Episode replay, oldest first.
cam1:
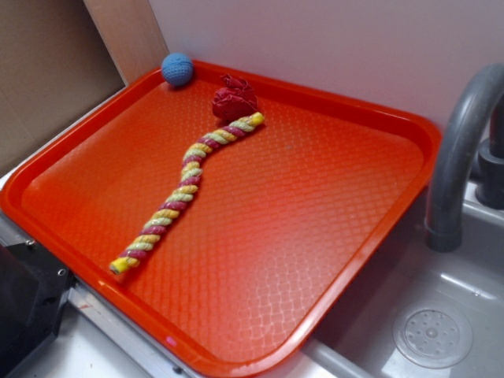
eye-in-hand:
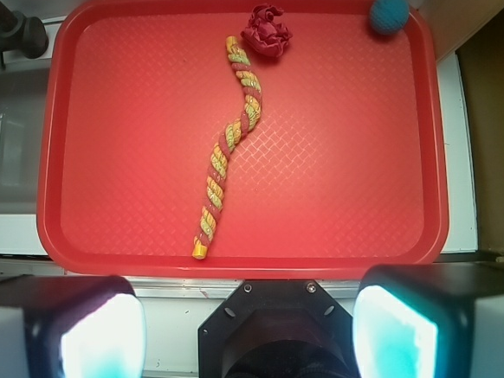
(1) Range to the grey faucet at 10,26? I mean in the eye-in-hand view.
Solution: 10.1 inches
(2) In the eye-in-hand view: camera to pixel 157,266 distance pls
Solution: 10.3 inches
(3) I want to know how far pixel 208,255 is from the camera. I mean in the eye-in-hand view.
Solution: 10.8 inches
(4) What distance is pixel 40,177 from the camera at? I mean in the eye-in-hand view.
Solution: 10.5 inches
